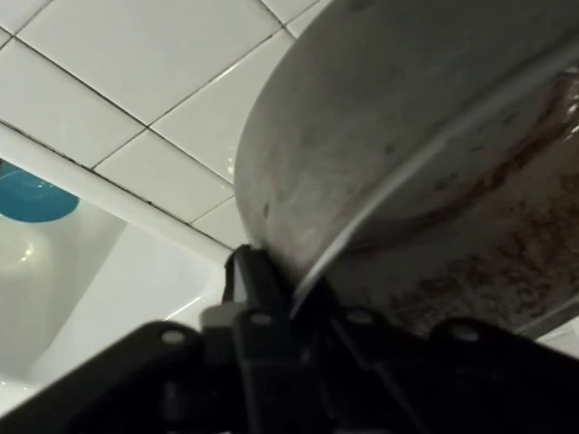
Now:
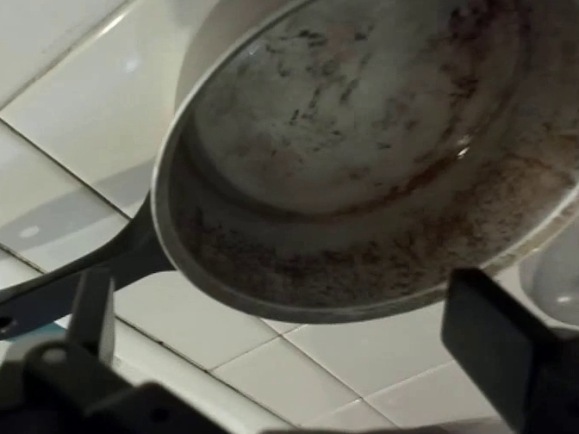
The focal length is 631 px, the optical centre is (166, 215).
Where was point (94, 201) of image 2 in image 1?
[92, 96]
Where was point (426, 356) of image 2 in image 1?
hidden
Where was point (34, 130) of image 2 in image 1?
[45, 46]
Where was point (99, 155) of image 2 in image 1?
[93, 61]
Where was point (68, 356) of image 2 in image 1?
on the gripper
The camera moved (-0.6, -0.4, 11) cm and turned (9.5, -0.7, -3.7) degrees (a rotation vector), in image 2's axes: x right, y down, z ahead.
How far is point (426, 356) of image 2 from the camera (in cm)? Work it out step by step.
Match in image 1: hidden, so can't triangulate
Depth by eye ≈ 41.1 cm
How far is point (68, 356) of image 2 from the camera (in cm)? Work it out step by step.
Match in image 1: it moves with the camera, so can't triangulate
Depth by eye ≈ 11.6 cm
